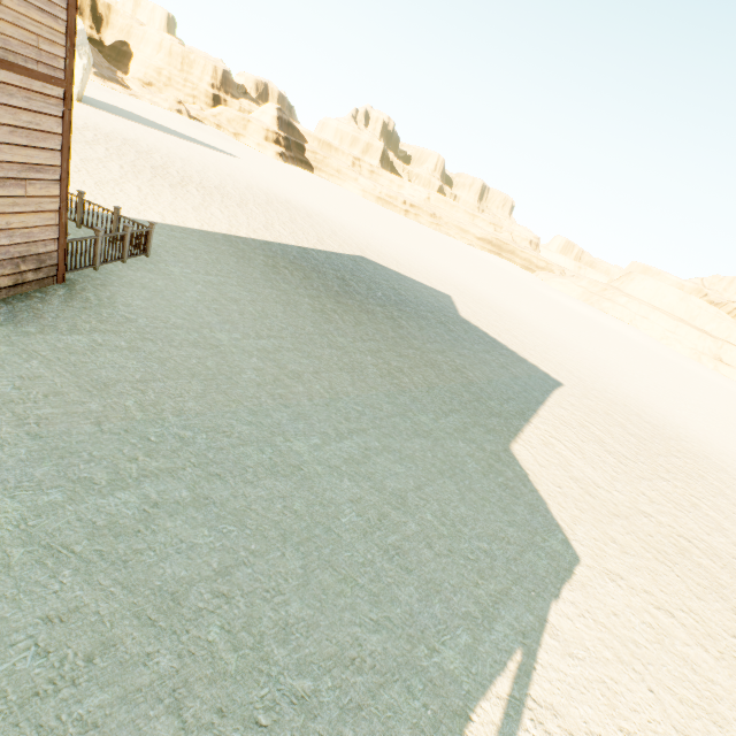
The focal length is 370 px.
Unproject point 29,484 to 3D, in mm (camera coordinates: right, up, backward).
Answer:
(-3857, -1329, -4191)

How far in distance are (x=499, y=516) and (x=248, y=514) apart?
4742 millimetres

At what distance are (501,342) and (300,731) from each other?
18601 mm

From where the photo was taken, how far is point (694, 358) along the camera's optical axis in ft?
208

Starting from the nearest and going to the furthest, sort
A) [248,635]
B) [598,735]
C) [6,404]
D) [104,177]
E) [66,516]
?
1. [248,635]
2. [66,516]
3. [598,735]
4. [6,404]
5. [104,177]

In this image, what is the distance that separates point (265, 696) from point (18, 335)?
6552 millimetres

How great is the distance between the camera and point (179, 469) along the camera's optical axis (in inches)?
203

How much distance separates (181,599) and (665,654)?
23.9ft

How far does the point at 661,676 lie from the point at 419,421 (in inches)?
225

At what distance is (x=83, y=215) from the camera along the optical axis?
406 inches

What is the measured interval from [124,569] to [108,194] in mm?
15272

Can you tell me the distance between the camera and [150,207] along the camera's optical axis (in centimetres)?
1478

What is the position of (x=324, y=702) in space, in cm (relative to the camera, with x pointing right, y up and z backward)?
(-42, -327, -360)

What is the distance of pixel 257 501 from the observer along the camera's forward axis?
520 centimetres

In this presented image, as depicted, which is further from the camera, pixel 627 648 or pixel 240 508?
pixel 627 648

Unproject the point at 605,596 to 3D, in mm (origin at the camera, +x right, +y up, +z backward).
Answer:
(4142, -3981, -6418)

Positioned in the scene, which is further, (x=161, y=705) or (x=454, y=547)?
(x=454, y=547)

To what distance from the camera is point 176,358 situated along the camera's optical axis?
23.7 ft

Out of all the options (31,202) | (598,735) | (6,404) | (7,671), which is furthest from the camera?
(31,202)

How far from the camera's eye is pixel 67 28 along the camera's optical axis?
5.85 meters

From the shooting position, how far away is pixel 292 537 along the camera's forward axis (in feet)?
16.3

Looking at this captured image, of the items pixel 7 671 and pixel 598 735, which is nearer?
pixel 7 671

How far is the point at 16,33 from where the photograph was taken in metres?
5.24
